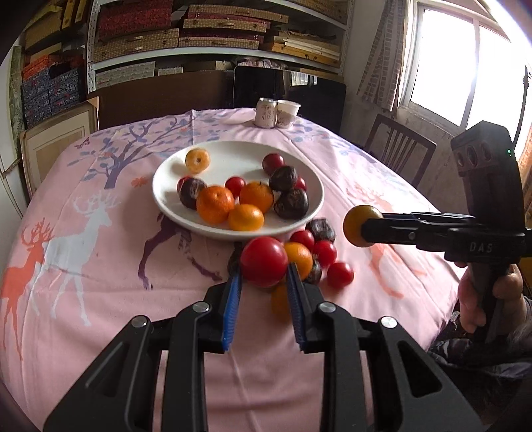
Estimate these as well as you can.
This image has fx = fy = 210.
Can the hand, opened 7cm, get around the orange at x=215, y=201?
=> Yes.
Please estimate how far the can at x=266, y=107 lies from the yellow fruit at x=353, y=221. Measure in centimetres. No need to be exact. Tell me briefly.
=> Close to 52cm.
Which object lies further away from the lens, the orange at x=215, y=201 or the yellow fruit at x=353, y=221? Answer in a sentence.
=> The orange sits farther back.
